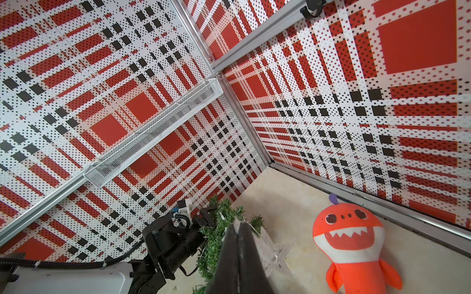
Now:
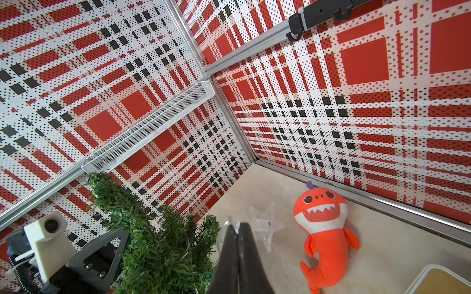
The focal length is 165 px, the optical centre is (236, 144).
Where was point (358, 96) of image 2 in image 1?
[403, 89]
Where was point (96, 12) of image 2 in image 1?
[97, 12]
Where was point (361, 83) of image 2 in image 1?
[408, 70]
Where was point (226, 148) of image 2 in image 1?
[237, 150]
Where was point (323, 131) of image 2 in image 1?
[350, 133]
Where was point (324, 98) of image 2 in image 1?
[352, 93]
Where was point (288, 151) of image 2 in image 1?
[306, 154]
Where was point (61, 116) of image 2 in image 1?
[67, 122]
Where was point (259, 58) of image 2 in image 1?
[270, 48]
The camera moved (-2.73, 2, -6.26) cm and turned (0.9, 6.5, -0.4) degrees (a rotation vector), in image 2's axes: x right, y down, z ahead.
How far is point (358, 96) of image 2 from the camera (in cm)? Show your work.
In image 1: (403, 89)
Lens distortion: small
Without the rotation = (403, 89) rotated by (-0.9, -6.5, 0.4) degrees = (369, 98)
Parallax in x = 369 - 358 = 11 px
Pixels from centre = 369 - 236 = 133 px
Depth = (focal length * move right - pixels from centre * move ahead) / parallax = (165 * (-2.73) - 133 * (-6.26)) / 11 = (-450.45 - (-832.58)) / 11 = 382.13 / 11 = 34.7 cm
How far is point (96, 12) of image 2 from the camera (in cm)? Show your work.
In image 1: (97, 12)
Lens distortion: small, but non-square pixels can throw off triangulation
Estimated depth ≈ 48.9 cm
